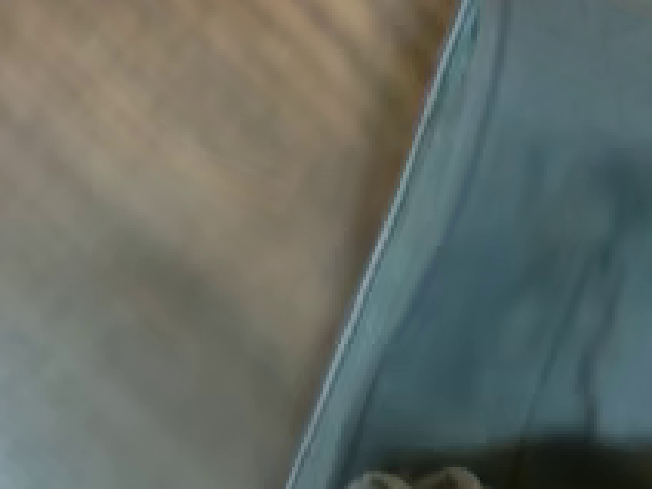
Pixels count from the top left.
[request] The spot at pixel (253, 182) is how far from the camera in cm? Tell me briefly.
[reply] 19.5 centimeters from the camera.
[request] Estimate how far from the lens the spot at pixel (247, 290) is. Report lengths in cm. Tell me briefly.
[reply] Depth: 19.7 centimeters.
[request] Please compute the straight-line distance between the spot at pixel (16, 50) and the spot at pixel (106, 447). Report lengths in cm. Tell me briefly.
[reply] Estimated: 7.6 centimeters.
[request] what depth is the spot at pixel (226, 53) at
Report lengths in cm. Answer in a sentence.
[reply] It's 19.3 centimeters away.
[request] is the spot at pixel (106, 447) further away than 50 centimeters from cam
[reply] no
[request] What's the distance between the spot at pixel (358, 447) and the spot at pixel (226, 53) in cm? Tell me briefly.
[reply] ~7.8 centimeters
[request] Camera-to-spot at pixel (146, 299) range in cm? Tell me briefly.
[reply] 19.8 centimeters.
